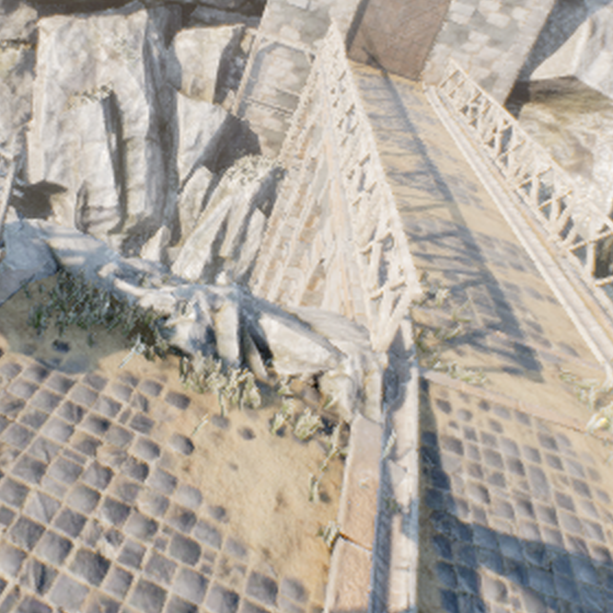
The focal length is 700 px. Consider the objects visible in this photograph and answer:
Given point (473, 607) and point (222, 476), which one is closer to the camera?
point (222, 476)

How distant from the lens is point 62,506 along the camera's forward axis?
18.1 feet

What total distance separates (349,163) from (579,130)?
1538 cm

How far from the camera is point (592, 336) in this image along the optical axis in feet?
38.2

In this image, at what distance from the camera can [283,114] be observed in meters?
25.4

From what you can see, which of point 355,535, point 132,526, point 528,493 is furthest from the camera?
point 528,493

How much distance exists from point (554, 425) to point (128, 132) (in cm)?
1828

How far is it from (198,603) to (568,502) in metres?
4.63

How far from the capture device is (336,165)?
14.0 m

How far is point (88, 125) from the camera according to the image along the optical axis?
22.8 m

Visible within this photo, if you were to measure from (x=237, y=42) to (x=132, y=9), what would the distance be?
4175mm

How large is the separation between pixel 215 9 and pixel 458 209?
15285 mm

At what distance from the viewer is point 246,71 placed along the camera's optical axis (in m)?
24.2

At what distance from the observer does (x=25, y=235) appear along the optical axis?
7.89 metres

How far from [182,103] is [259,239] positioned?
5.60 meters

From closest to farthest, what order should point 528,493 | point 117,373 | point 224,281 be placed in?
point 117,373 < point 528,493 < point 224,281

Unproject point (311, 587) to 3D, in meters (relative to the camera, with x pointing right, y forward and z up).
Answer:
(-0.03, 5.96, -2.09)

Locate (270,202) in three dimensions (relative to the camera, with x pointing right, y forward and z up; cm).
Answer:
(-140, 2516, 384)

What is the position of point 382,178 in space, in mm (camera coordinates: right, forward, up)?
(1066, 10547, 1955)

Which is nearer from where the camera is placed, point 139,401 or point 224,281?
point 139,401

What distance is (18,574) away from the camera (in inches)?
196

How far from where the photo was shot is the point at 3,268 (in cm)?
746

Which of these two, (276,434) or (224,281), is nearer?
(276,434)
